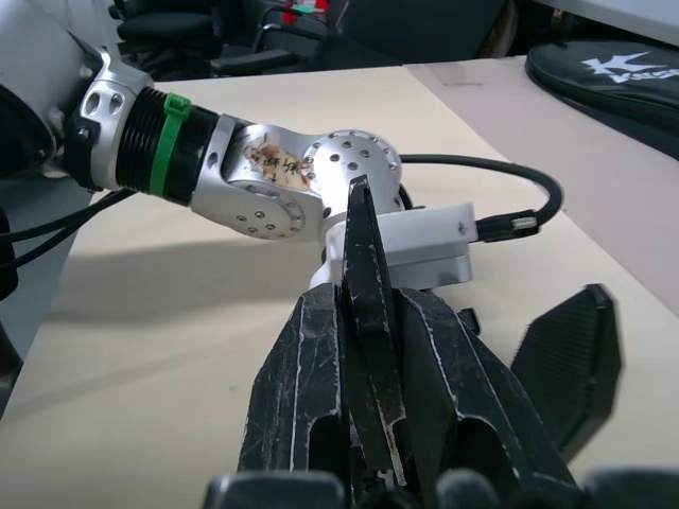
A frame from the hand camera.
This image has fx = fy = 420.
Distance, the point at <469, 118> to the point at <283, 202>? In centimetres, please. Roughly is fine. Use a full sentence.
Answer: The actual distance between the point at <469, 118> and the point at <283, 202> is close to 35 cm.
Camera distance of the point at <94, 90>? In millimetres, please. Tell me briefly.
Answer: The point at <94, 90> sits 201 mm from the camera.
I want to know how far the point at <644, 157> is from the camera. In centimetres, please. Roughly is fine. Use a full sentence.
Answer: The camera sees the point at <644, 157> at a depth of 42 cm.
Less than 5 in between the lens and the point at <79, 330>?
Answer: No
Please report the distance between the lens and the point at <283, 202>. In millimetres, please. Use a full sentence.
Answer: The estimated depth of the point at <283, 202> from the camera is 227 mm.
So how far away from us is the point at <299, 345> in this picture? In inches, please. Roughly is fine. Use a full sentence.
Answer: From the lens, the point at <299, 345> is about 3 in away.
